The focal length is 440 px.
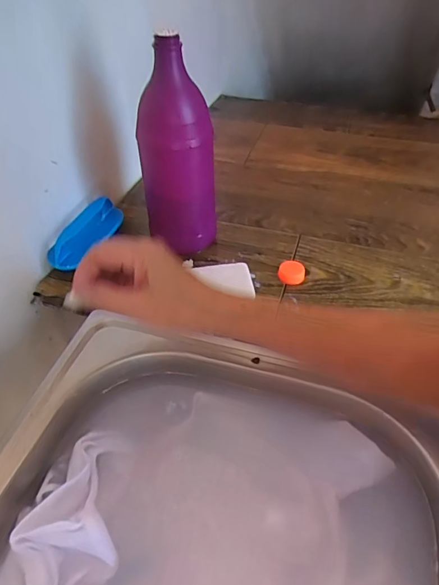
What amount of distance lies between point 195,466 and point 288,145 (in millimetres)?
610

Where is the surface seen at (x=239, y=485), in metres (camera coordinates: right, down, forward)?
(0.017, 0.169, 0.381)

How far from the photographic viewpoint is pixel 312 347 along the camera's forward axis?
1.227 feet

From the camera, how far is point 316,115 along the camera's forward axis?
36.38 inches

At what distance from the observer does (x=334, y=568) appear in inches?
13.67

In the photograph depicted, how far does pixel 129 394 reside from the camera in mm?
461

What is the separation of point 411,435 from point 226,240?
32.6 cm

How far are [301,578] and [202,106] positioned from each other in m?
0.444

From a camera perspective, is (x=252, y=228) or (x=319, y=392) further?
(x=252, y=228)

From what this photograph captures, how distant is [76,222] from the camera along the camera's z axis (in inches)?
21.04

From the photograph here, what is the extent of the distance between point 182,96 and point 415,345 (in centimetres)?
32.7

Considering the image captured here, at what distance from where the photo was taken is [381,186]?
0.698m

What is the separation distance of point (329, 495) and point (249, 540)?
81mm

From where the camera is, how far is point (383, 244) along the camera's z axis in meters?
0.586

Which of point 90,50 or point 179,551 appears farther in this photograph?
point 90,50

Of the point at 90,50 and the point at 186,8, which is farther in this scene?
the point at 186,8

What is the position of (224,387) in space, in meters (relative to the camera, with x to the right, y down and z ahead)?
(0.005, 0.102, 0.466)

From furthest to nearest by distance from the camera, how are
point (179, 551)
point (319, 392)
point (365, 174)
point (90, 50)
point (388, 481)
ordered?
point (365, 174), point (90, 50), point (319, 392), point (388, 481), point (179, 551)

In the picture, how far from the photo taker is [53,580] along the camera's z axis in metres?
0.324

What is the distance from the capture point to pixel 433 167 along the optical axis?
74.4 centimetres

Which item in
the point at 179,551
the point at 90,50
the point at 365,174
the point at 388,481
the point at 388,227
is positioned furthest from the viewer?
the point at 365,174

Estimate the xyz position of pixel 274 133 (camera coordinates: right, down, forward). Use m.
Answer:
(0.105, -0.304, 0.833)

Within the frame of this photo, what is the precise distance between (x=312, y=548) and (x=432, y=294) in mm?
316
